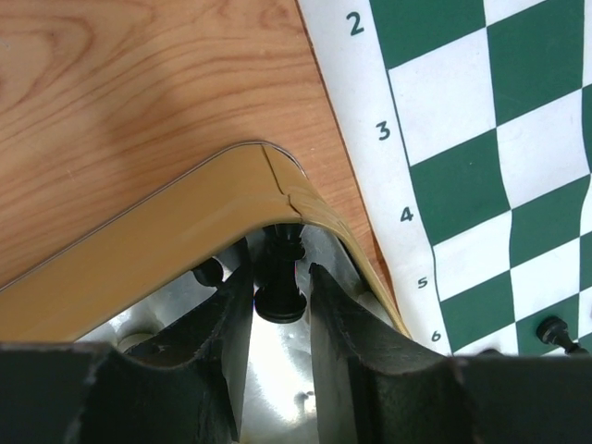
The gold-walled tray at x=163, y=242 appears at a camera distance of 0.10 m.
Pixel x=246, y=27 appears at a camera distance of 0.12 m.
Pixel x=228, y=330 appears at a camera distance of 0.09 m.
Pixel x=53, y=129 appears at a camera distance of 0.12 m.
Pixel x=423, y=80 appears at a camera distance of 0.14 m.
